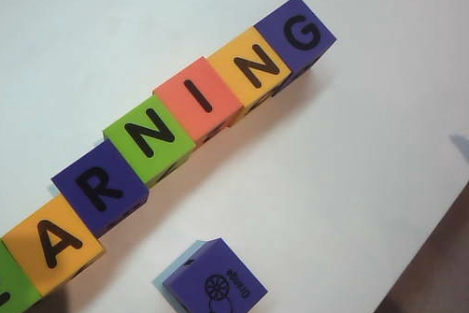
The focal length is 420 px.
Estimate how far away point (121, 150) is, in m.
0.309
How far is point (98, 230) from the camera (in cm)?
29.7
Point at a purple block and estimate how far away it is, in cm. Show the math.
Location: (214, 286)
Edges: (190, 311), (243, 263)
Size in pixels = √((243 - 190)² + (311 - 263)²) = 72 px
Real size ≈ 5.0 cm
Distance = focal length × real size / size in pixels = 420 × 5.0 / 72 = 29.2 cm
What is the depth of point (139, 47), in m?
0.383
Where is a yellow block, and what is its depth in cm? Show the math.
Location: (52, 244)
Edges: (22, 267), (82, 223)
Size in pixels = √((82 - 22)² + (267 - 223)²) = 74 px
Real size ≈ 4.8 cm
Distance = focal length × real size / size in pixels = 420 × 4.8 / 74 = 27.2 cm
